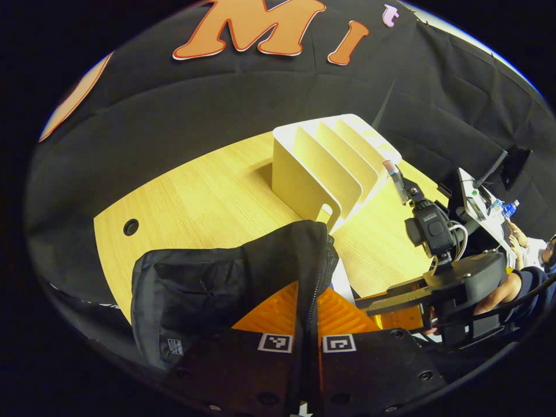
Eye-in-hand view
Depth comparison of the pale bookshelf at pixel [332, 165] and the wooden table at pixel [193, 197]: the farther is the wooden table.
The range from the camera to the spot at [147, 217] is 17.5 inches.
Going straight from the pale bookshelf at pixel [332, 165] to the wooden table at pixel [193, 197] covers 15.6 inches.
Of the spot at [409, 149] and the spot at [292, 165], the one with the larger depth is the spot at [409, 149].
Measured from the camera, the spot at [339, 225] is 19.1 inches away.
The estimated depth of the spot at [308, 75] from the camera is 19.0 inches.
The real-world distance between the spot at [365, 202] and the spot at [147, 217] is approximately 26.6 inches.
